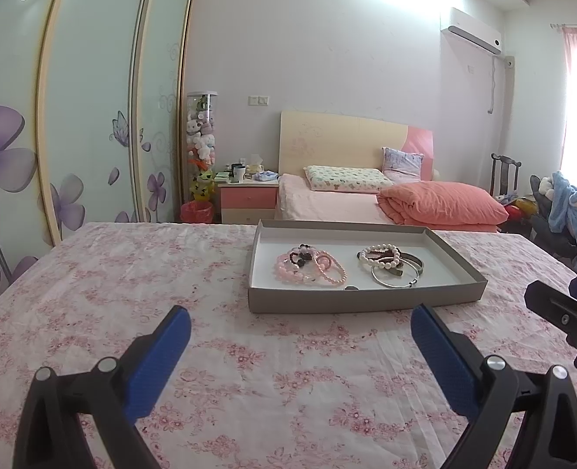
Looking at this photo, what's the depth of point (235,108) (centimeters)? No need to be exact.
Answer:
The camera is 209 centimeters from point (235,108).
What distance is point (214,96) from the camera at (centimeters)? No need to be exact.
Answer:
Its depth is about 194 centimeters.
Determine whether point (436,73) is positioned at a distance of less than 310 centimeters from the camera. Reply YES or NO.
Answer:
YES
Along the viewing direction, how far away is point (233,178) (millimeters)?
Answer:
I'd say 2089 millimeters.
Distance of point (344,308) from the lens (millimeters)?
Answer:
Approximately 293 millimeters.
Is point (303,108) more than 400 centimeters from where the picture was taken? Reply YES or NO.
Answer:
NO
